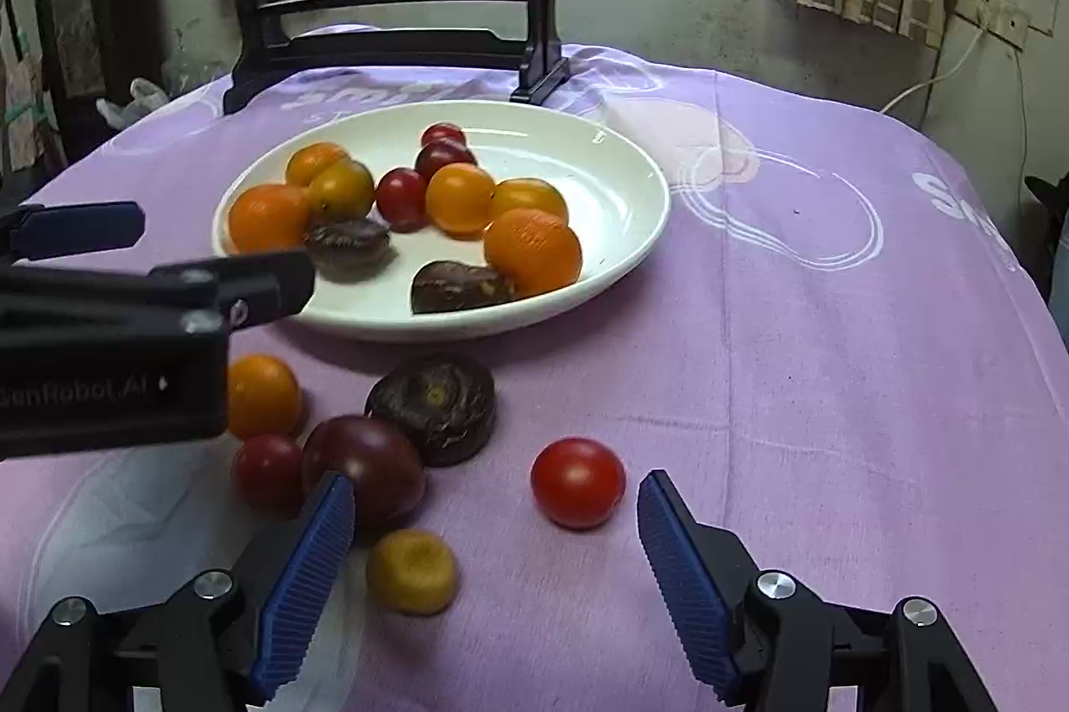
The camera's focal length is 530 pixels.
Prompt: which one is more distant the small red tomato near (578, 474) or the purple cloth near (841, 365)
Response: The purple cloth

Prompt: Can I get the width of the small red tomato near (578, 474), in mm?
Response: ~30 millimeters

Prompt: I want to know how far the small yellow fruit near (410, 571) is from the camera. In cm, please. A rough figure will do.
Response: ~14 centimeters

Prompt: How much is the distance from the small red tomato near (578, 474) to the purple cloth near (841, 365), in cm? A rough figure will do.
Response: ~15 centimeters

